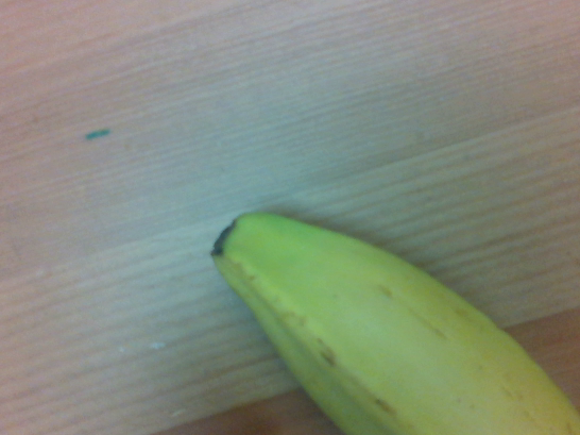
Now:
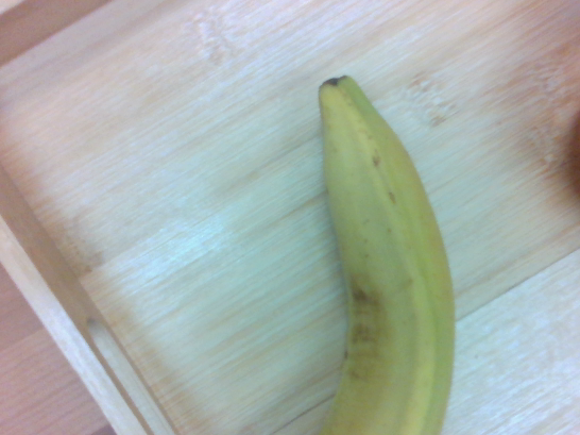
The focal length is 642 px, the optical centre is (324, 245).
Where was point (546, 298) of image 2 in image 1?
out of view
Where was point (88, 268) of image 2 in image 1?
out of view
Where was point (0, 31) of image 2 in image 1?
out of view
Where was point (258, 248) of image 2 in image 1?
out of view
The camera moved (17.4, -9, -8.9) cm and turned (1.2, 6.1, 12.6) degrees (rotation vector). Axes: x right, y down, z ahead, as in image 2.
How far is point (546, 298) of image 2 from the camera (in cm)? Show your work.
Same point in image 1: out of view, so can't triangulate
Depth by eye ≈ 25.0 cm
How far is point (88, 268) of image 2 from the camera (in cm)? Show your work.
Same point in image 1: out of view, so can't triangulate
Depth by eye ≈ 23.8 cm
